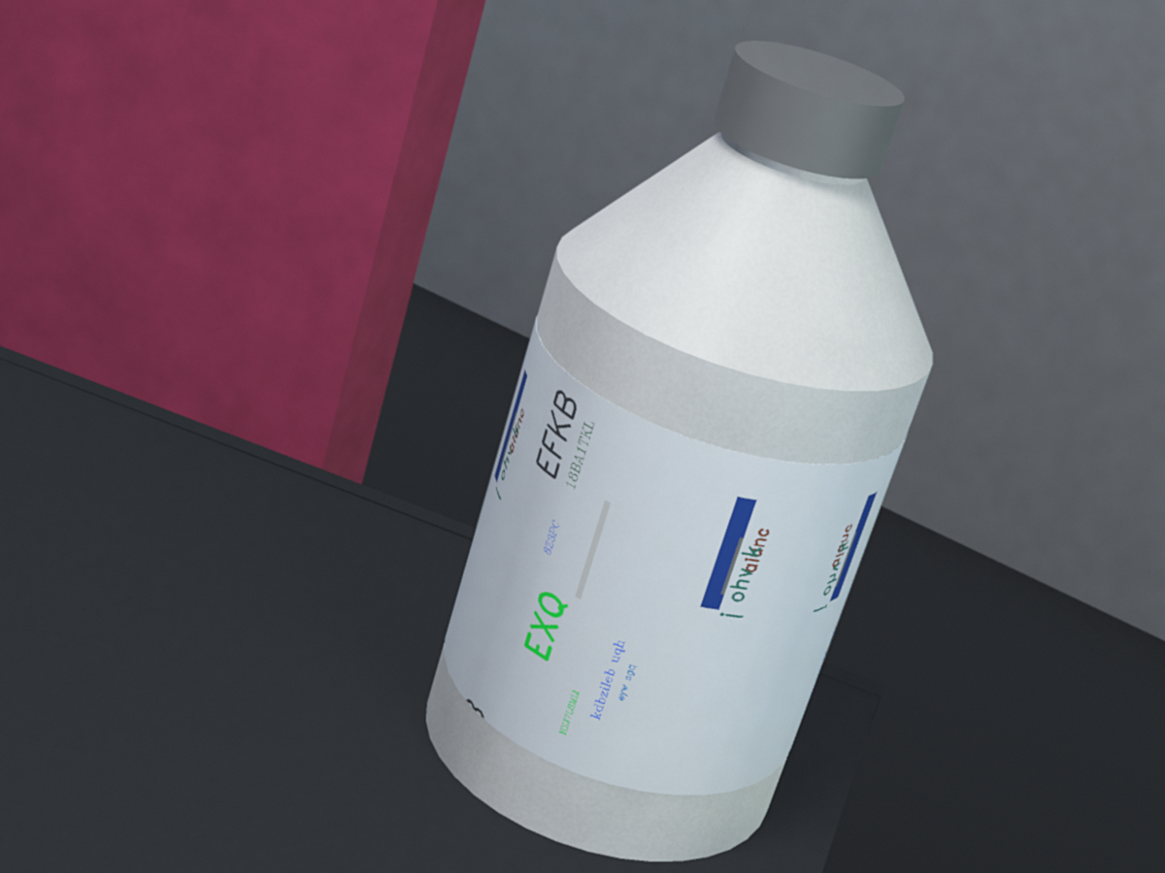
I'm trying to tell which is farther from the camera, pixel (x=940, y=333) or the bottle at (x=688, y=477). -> pixel (x=940, y=333)
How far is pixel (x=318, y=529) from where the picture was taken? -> 47.1 cm
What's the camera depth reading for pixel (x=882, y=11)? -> 355.4 cm
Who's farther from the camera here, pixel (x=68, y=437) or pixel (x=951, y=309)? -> pixel (x=951, y=309)
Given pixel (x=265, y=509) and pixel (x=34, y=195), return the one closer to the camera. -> pixel (x=265, y=509)
